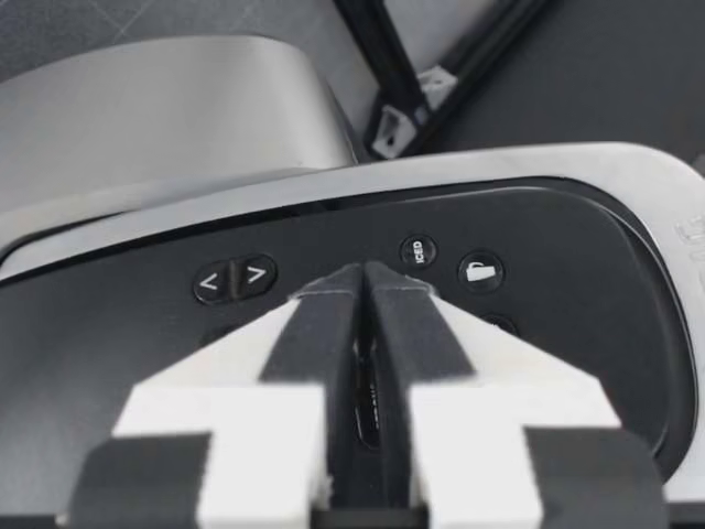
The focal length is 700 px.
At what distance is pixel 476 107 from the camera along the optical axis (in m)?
0.475

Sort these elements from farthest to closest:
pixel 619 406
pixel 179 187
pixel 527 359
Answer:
pixel 179 187 → pixel 619 406 → pixel 527 359

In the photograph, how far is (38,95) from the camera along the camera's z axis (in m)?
0.194

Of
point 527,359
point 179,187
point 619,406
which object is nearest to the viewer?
point 527,359

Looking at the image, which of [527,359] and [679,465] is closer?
[527,359]

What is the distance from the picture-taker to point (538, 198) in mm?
155

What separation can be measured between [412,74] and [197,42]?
27.1 centimetres

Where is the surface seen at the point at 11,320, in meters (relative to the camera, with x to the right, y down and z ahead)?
(-0.086, 0.014, 0.168)

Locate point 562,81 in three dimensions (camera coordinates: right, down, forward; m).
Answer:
(0.122, -0.117, 0.459)

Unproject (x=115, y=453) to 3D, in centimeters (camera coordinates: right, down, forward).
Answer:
(-2.1, 1.6, 5.8)

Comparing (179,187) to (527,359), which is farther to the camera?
(179,187)

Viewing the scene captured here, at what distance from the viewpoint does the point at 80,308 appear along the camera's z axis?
0.540 ft

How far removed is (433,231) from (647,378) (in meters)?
0.054

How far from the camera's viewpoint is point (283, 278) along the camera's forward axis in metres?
0.157

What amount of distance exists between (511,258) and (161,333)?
80 millimetres

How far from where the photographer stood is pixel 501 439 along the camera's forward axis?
0.198ft

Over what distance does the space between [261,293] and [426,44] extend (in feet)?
1.095

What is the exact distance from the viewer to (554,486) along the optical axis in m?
0.054

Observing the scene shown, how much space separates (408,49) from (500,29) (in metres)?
0.078

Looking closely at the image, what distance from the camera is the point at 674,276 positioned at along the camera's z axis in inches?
5.94

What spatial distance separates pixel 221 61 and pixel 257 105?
17 mm

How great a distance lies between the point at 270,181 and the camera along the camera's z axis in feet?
0.545
